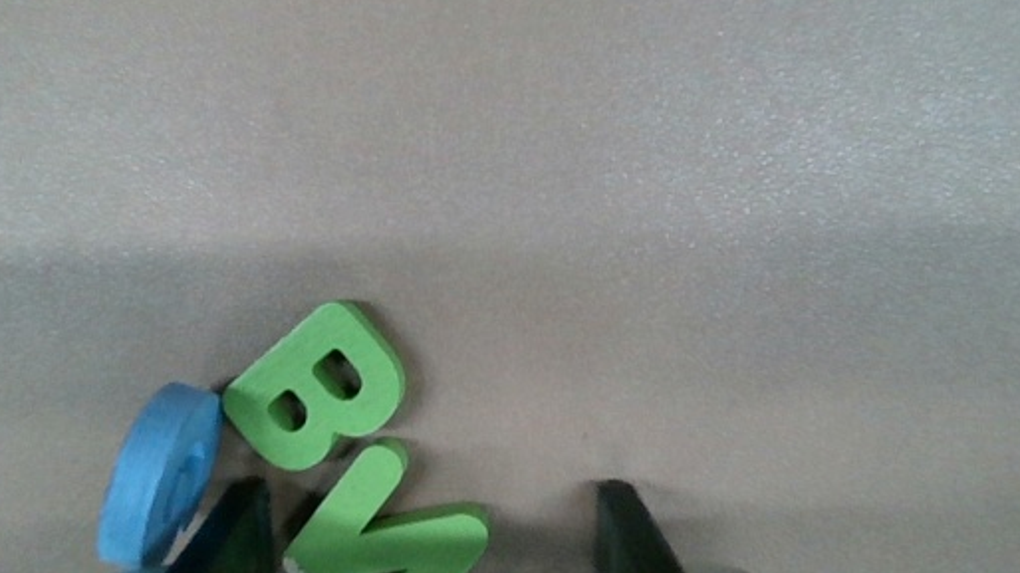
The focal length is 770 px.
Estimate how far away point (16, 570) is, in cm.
15.5
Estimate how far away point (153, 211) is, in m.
0.155
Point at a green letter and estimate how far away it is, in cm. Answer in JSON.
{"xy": [288, 403], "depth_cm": 14.9}
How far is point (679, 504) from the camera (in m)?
0.149
